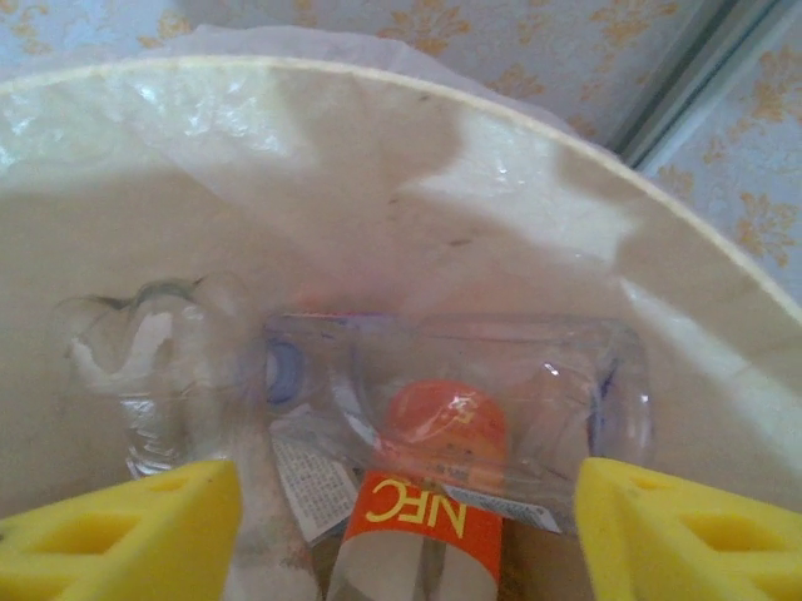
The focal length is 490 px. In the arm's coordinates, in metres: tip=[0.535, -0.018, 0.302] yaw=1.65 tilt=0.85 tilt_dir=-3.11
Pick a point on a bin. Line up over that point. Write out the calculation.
Bin: at (355, 188)
Where the gripper would land: (396, 487)
Offset right in the picture ≈ -0.013 m
Offset up in the picture ≈ 0.075 m
Picture right, in the arm's axes = (cos(yaw), sin(yaw)) = (cos(1.65), sin(1.65)) = (-0.079, 0.997)
Picture up, in the arm's axes = (-sin(yaw), cos(yaw)) = (-0.997, -0.079)
Move = offset right × picture right + offset up × picture up = -0.013 × (-0.079, 0.997) + 0.075 × (-0.997, -0.079) = (-0.074, -0.019) m
Target = tip + move = (0.535, -0.018) + (-0.074, -0.019) = (0.461, -0.037) m
Length of the move = √((-0.074)² + (-0.019)²) = 0.076 m
Lined up to begin with (within 0.02 m)? 0.076 ≥ 0.02, so no
